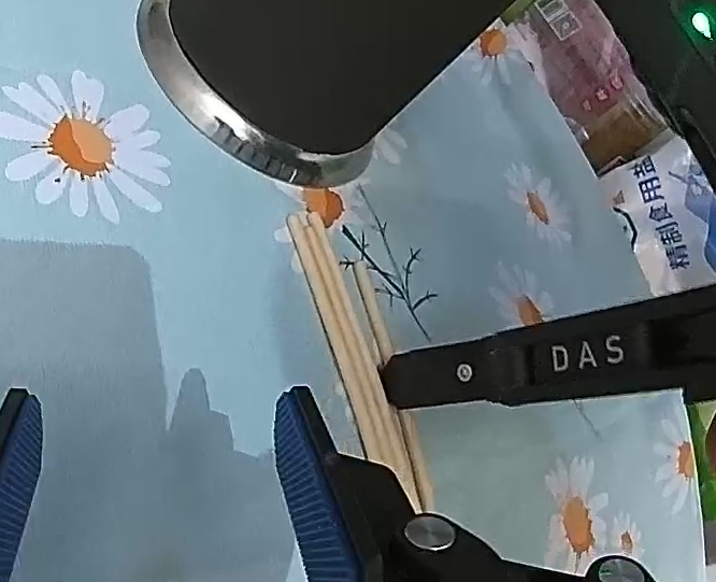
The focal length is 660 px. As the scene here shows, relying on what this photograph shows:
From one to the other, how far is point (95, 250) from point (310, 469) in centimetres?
11.1

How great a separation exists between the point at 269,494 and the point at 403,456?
0.059 meters

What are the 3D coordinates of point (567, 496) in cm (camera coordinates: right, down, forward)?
(10.2, 9.4, 29.1)

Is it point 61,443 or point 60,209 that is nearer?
point 61,443

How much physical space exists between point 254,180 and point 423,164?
11.9 centimetres

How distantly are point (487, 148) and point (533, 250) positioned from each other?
70 mm

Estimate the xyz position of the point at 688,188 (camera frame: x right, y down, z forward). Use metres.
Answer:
(0.222, -0.060, 0.396)

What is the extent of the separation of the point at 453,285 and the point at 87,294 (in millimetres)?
173

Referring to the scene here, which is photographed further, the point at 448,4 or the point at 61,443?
the point at 448,4

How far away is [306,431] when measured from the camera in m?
0.111

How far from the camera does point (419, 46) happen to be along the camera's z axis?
0.222 meters

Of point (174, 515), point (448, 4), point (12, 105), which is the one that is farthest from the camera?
point (448, 4)

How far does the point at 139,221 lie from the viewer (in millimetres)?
198

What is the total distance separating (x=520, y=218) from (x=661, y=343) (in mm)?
253

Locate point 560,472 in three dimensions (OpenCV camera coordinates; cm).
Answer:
(9.9, 8.4, 29.5)

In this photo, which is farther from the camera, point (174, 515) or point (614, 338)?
point (174, 515)

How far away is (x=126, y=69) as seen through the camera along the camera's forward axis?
0.226m

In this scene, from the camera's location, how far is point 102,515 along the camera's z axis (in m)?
0.149

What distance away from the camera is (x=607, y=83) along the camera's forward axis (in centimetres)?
41.3

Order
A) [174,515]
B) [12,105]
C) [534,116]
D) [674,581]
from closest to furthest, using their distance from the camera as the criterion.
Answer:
[174,515], [12,105], [674,581], [534,116]

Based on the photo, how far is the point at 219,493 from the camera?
175 millimetres

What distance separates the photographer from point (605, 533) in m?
0.302

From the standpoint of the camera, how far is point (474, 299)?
0.306m
